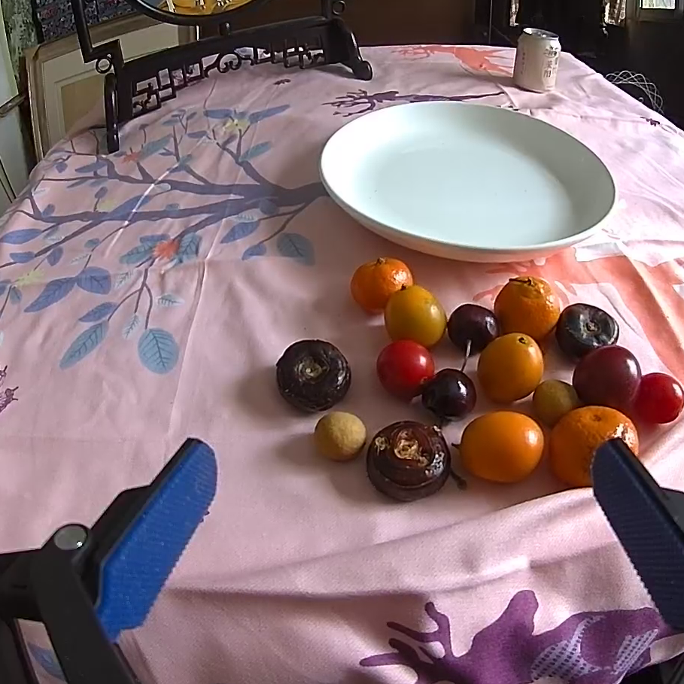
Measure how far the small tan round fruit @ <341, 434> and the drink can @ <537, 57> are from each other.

59.2 centimeters

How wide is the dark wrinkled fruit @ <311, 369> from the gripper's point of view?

4.0 centimeters

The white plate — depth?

39.9 centimeters

